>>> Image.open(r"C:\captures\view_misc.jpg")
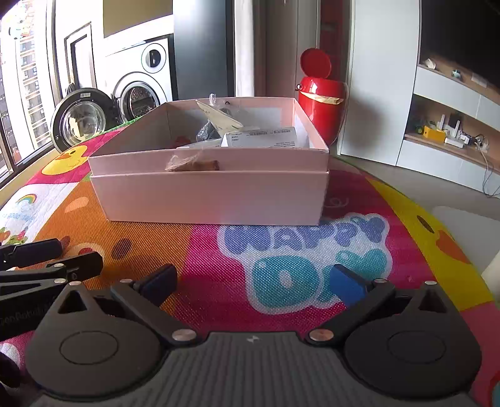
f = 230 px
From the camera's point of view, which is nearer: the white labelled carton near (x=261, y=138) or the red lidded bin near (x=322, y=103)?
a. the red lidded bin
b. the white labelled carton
b
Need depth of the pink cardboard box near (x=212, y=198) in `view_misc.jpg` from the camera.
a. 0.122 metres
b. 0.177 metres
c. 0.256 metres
b
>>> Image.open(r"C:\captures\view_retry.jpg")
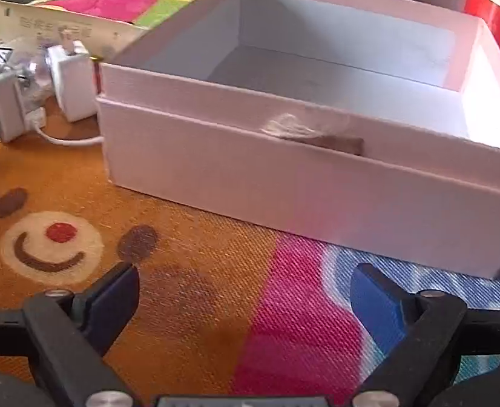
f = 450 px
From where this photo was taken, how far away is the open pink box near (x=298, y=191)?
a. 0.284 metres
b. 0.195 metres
b
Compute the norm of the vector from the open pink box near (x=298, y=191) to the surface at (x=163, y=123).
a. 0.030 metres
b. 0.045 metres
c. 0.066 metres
c
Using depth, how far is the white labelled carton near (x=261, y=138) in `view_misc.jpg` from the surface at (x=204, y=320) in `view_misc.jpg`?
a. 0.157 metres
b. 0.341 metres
a
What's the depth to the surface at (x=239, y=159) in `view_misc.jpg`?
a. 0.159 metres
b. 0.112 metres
a
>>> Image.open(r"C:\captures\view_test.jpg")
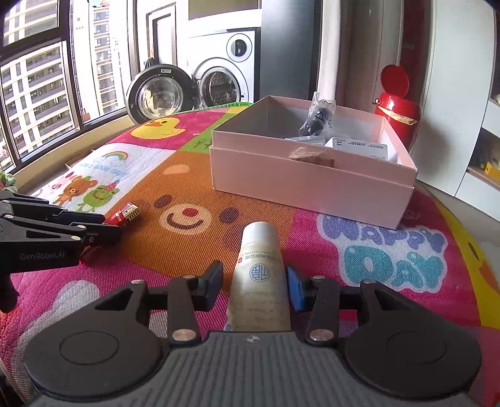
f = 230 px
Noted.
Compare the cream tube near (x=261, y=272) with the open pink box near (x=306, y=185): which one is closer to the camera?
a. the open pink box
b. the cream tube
b
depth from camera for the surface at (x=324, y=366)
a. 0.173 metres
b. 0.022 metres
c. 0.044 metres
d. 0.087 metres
c
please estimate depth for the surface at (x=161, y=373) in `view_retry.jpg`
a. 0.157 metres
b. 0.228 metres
a
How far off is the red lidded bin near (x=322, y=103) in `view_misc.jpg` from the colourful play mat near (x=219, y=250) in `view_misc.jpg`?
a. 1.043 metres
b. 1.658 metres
a
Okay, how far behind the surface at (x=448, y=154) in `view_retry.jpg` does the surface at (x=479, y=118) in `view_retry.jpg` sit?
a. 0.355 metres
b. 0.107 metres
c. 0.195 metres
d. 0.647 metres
b
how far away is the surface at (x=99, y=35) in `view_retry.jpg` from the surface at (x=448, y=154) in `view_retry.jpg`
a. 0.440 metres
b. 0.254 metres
b
